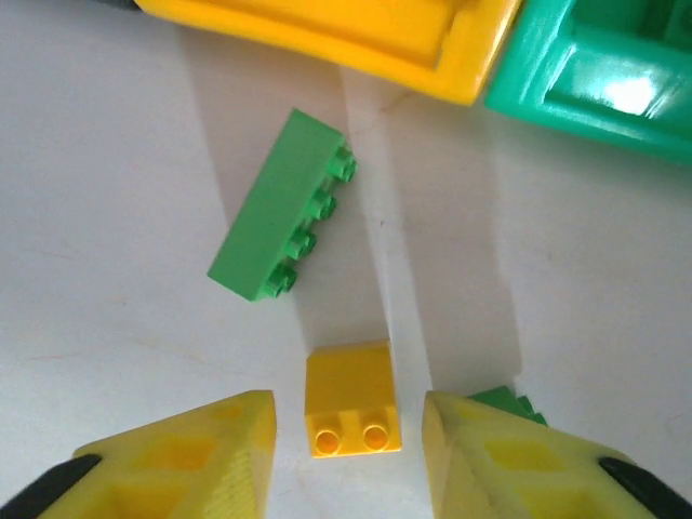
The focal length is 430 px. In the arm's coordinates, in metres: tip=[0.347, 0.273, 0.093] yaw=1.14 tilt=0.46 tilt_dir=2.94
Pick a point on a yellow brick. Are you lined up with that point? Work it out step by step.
Yellow brick: pixel (348, 384)
Going straight down, the gripper lands at: (369, 341)
Gap right in the image ≈ -0.007 m
Gap up in the image ≈ -0.012 m
Image right, in the arm's axes = (cos(yaw), sin(yaw)) = (cos(1.14), sin(1.14)) = (0.418, 0.909)
Image up, in the arm's axes = (-sin(yaw), cos(yaw)) = (-0.909, 0.418)
Move = gap right * image right + gap up * image up = -0.007 * (0.418, 0.909) + (-0.012) * (-0.909, 0.418) = (0.008, -0.011) m
New position = tip + move = (0.347, 0.273) + (0.008, -0.011) = (0.355, 0.262) m
Distance to move = sqrt(0.008^2 + (-0.011)^2) = 0.014 m
Lined up (within 0.02 m)? 0.014 < 0.02, so yes
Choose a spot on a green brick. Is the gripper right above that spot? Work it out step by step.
Green brick: pixel (279, 205)
Going straight down, the gripper lands at: (369, 341)
Gap right in the image ≈ -0.029 m
Gap up in the image ≈ 0.051 m
Image right, in the arm's axes = (cos(yaw), sin(yaw)) = (cos(1.14), sin(1.14)) = (0.418, 0.909)
Image up, in the arm's axes = (-sin(yaw), cos(yaw)) = (-0.909, 0.418)
Move = gap right * image right + gap up * image up = -0.029 * (0.418, 0.909) + 0.051 * (-0.909, 0.418) = (-0.058, -0.005) m
New position = tip + move = (0.347, 0.273) + (-0.058, -0.005) = (0.289, 0.268) m
Distance to move = sqrt((-0.058)^2 + (-0.005)^2) = 0.058 m
Lined up (within 0.02 m)? 0.058 >= 0.02, so no
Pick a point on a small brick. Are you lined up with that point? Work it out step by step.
Small brick: pixel (349, 411)
Going straight down, the gripper lands at: (369, 341)
Gap right in the image ≈ -0.005 m
Gap up in the image ≈ -0.018 m
Image right, in the arm's axes = (cos(yaw), sin(yaw)) = (cos(1.14), sin(1.14)) = (0.418, 0.909)
Image up, in the arm's axes = (-sin(yaw), cos(yaw)) = (-0.909, 0.418)
Move = gap right * image right + gap up * image up = -0.005 * (0.418, 0.909) + (-0.018) * (-0.909, 0.418) = (0.014, -0.012) m
New position = tip + move = (0.347, 0.273) + (0.014, -0.012) = (0.361, 0.261) m
Distance to move = sqrt(0.014^2 + (-0.012)^2) = 0.018 m
Lined up (within 0.02 m)? 0.018 < 0.02, so yes
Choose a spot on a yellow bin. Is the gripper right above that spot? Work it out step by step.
Yellow bin: pixel (324, 28)
Going straight down, the gripper lands at: (369, 341)
Gap right in the image ≈ -0.012 m
Gap up in the image ≈ 0.106 m
Image right, in the arm's axes = (cos(yaw), sin(yaw)) = (cos(1.14), sin(1.14)) = (0.418, 0.909)
Image up, in the arm's axes = (-sin(yaw), cos(yaw)) = (-0.909, 0.418)
Move = gap right * image right + gap up * image up = -0.012 * (0.418, 0.909) + 0.106 * (-0.909, 0.418) = (-0.101, 0.033) m
New position = tip + move = (0.347, 0.273) + (-0.101, 0.033) = (0.246, 0.306) m
Distance to move = sqrt((-0.101)^2 + 0.033^2) = 0.106 m
Lined up (within 0.02 m)? 0.106 >= 0.02, so no
